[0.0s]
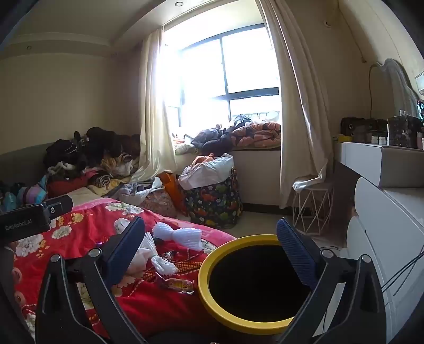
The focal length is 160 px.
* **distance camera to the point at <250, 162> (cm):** 154.1
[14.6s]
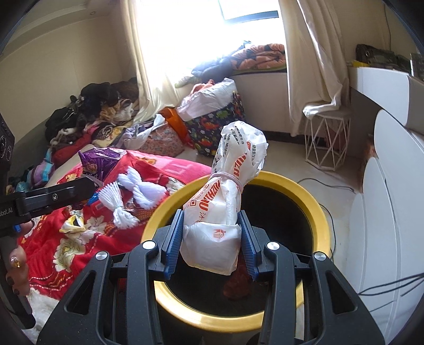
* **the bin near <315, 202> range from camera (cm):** 20.3
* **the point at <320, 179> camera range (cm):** 91.0
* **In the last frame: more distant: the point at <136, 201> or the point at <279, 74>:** point at <279, 74>
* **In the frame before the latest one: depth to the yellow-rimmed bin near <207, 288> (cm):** 23.8
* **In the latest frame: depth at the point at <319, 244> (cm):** 15.4
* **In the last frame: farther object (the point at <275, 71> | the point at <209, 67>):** point at <209, 67>
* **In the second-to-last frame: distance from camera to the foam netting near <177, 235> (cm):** 38.4
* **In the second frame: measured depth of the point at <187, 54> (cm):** 158.6
